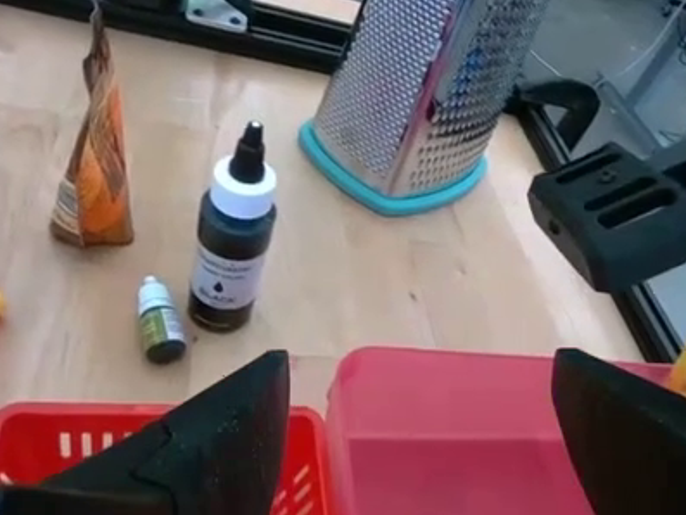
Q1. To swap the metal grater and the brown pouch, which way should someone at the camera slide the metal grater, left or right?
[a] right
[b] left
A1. b

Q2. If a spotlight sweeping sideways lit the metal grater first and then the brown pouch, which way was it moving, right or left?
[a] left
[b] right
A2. a

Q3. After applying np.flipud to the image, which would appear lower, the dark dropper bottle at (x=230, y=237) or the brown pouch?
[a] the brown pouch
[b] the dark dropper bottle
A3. a

